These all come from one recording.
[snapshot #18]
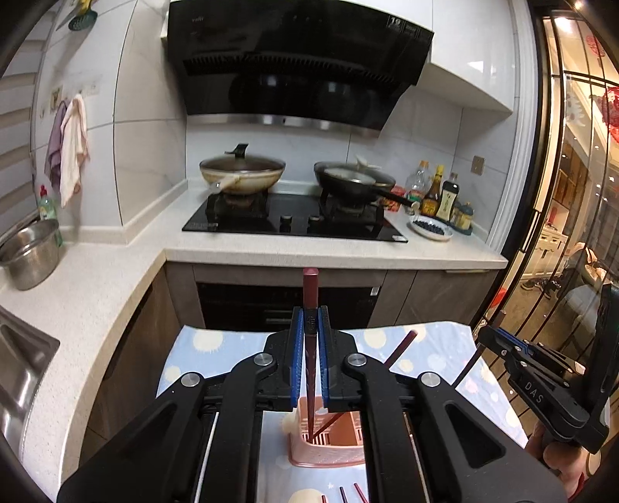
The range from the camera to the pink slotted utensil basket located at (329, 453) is 0.19 m.
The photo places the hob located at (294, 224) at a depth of 0.79 m.
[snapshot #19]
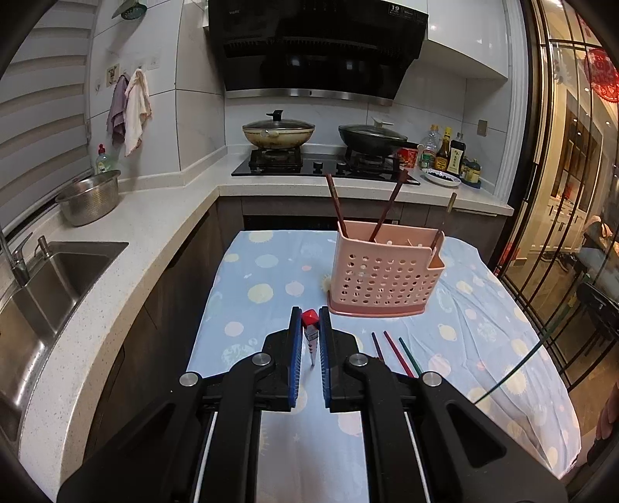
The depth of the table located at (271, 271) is 0.48 m.
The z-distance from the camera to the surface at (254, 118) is 1.13 m.
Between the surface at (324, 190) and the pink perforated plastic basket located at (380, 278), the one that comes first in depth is the pink perforated plastic basket located at (380, 278).
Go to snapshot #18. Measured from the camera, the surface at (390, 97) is 0.80 m away.
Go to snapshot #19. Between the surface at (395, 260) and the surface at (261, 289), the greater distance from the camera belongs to the surface at (261, 289).
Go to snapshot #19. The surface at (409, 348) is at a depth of 0.33 m.
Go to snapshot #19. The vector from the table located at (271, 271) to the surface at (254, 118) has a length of 1.03 m.
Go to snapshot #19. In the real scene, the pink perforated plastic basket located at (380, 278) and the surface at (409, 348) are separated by 0.13 m, point to point.
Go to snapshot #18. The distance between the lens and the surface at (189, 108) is 0.80 m.
